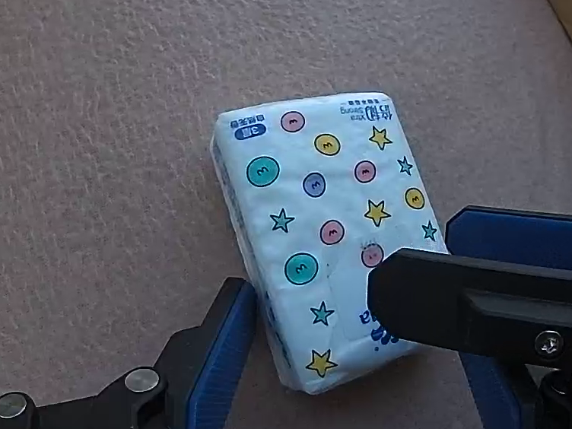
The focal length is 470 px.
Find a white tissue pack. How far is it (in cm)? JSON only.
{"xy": [324, 191], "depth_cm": 11.6}
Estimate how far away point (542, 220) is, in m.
0.127
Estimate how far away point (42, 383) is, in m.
0.096
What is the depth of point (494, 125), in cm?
19.0
